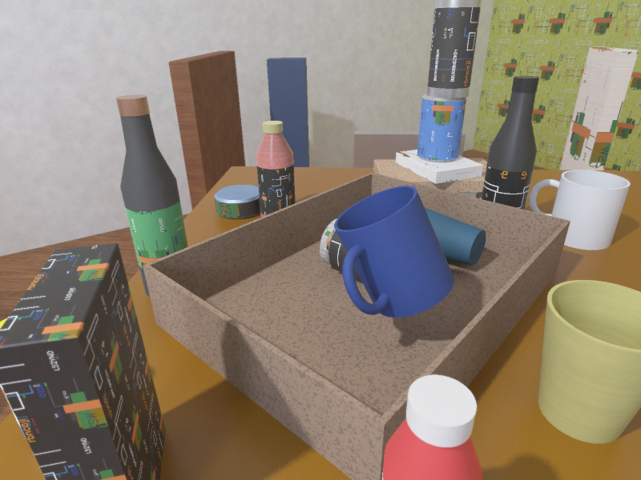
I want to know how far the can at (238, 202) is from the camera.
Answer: 71.5 cm
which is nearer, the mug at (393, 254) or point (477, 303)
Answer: The mug at (393, 254)
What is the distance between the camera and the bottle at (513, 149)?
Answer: 56.5 cm
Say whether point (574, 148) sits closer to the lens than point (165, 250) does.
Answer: No
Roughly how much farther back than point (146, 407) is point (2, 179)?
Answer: 204.6 cm
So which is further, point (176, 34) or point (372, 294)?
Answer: Point (176, 34)
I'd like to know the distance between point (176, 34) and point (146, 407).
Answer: 270.2 cm
